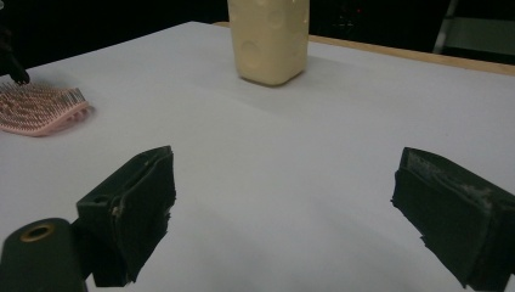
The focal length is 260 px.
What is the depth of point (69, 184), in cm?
23.0
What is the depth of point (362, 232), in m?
0.173
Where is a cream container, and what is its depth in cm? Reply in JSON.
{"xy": [271, 39], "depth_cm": 30.1}
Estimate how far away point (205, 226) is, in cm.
18.6
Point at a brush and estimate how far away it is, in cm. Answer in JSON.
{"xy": [39, 110], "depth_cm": 31.4}
